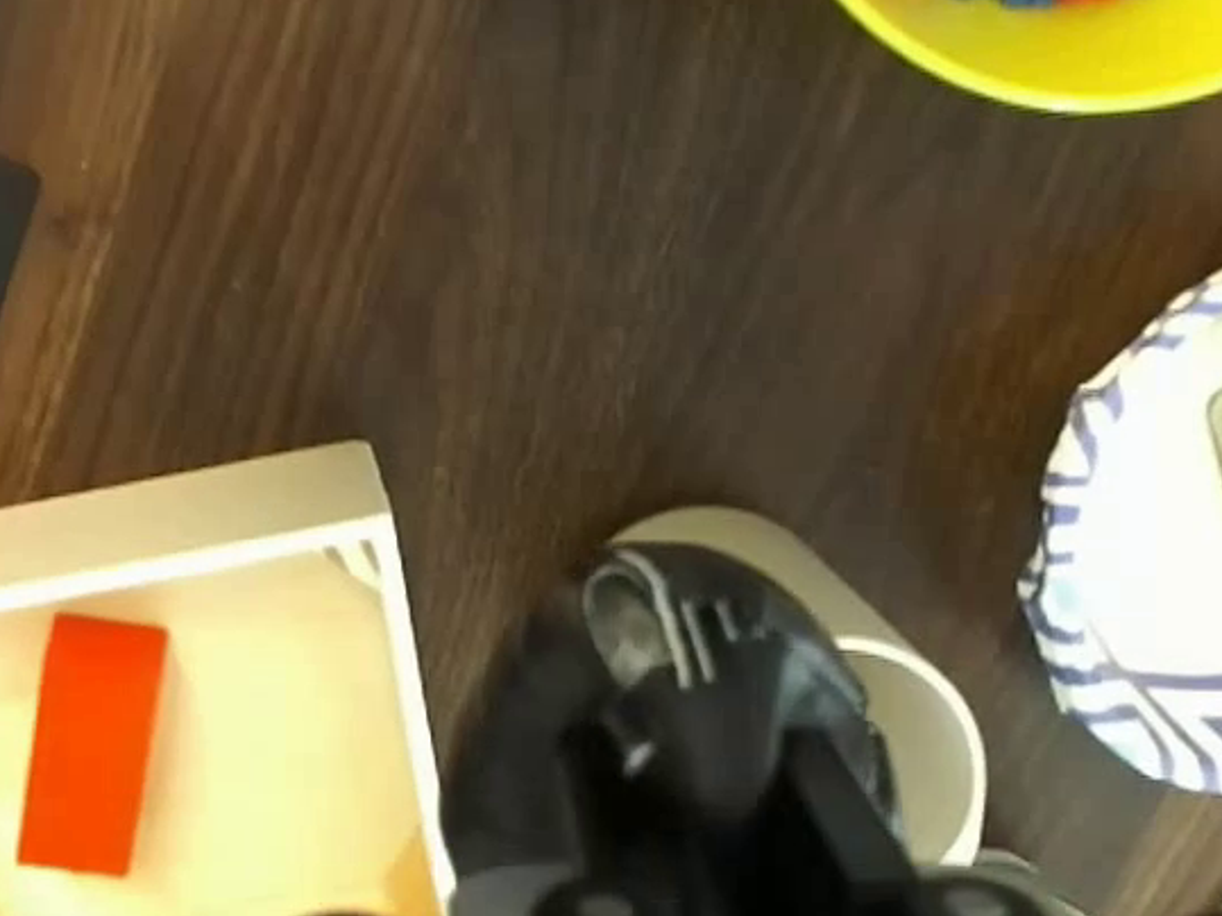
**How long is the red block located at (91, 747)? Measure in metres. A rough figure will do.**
0.06 m.

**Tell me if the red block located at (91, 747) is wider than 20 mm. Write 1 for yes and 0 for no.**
1

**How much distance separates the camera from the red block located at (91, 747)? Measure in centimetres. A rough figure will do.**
42 cm.

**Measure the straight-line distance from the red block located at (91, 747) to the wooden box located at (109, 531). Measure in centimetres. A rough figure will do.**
6 cm.

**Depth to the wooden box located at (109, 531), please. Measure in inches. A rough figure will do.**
15 in.

